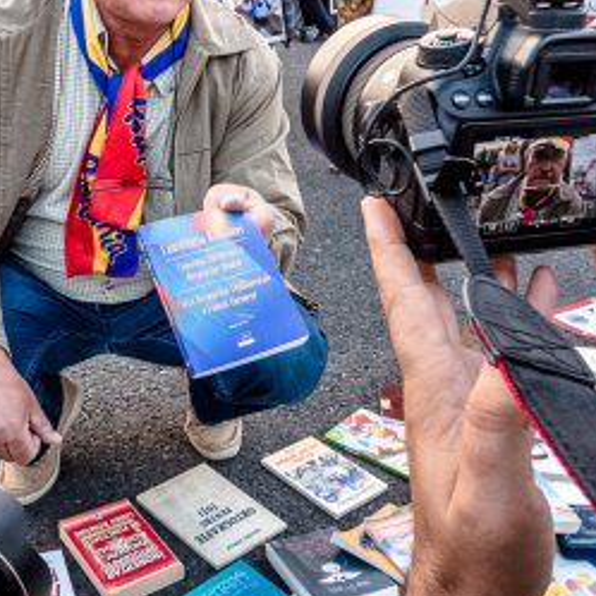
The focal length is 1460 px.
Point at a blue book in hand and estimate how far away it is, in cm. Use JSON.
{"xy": [221, 290], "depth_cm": 187.1}
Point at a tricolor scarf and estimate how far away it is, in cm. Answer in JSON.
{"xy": [113, 147], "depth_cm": 204.7}
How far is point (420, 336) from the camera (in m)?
1.29
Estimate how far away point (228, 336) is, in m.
1.85
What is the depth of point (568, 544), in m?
1.99
